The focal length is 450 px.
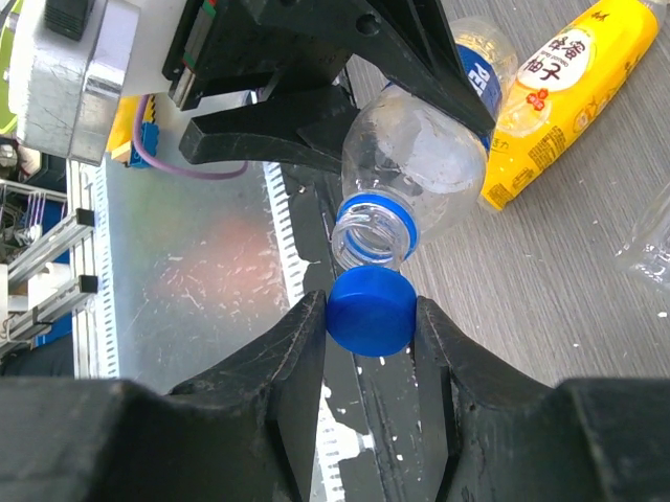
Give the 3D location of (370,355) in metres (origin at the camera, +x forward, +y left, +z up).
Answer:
(0.150, -0.012, -0.035)

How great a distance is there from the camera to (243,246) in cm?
55.7

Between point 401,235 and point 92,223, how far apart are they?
749mm

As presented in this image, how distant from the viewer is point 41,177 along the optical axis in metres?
2.514

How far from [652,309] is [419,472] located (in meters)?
0.232

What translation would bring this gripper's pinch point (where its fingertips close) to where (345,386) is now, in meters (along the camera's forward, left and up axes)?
(0.292, 0.000, -0.115)

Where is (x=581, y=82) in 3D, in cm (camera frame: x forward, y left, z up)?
(30.1, -17.3, 11.9)

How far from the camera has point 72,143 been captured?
0.146 metres

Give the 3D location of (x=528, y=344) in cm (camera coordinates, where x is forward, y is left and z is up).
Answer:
(34.6, -15.4, -7.5)

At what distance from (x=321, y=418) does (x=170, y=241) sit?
0.341m

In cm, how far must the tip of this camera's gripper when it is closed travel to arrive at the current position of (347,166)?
6.4

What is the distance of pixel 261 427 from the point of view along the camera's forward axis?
0.232ft

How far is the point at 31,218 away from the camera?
2.360 m

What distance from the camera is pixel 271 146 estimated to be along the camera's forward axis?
8.26 inches

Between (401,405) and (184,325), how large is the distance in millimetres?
323

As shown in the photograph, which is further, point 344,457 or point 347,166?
point 344,457

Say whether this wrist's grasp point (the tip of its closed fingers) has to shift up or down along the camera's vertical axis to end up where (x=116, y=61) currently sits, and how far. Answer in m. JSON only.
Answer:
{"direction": "up", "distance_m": 0.070}

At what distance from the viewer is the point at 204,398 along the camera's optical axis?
6.7 cm

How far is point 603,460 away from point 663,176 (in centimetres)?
35.7

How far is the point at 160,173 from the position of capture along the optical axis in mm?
686

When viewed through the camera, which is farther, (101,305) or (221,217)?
(101,305)

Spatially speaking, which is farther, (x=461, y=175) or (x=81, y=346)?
(x=81, y=346)

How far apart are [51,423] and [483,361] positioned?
0.073 metres

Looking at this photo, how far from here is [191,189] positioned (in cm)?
63.7

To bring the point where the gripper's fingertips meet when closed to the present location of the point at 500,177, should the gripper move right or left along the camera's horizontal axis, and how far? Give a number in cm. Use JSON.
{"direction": "right", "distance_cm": 11.1}

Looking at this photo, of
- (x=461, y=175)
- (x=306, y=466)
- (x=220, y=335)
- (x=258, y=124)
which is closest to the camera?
(x=306, y=466)

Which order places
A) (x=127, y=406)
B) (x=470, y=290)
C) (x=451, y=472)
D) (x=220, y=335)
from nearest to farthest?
(x=127, y=406)
(x=451, y=472)
(x=470, y=290)
(x=220, y=335)
